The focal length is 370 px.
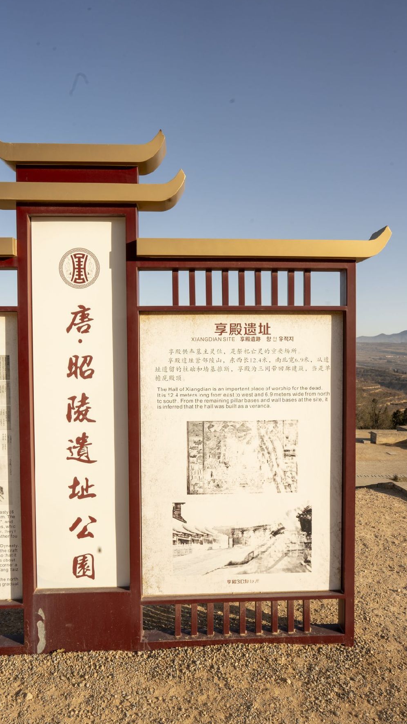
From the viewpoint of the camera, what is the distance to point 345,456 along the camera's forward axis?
3.47m

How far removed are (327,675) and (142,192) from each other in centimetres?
448

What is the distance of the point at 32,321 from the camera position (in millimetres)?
3373

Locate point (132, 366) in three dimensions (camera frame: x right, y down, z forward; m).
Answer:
(-0.64, 0.04, 3.32)

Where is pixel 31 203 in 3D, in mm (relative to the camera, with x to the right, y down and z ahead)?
(-1544, -1426, 3303)

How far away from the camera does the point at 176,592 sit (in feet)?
11.3

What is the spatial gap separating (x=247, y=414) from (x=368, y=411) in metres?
19.5

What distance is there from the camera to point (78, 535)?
135 inches

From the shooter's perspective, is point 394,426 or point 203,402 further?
point 394,426

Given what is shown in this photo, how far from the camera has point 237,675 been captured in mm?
3126

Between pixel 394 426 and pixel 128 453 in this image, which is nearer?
pixel 128 453

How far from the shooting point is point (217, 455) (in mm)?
3456

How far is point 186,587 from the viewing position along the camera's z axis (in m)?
3.44

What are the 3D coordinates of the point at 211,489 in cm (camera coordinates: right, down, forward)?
(7, 119, 345)

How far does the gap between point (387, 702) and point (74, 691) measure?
2491mm

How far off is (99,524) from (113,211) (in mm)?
2874

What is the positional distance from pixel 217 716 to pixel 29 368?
10.3ft

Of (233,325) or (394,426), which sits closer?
(233,325)

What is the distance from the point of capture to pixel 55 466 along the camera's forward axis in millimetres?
3408

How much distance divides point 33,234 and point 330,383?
3.08 meters

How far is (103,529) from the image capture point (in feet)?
11.2
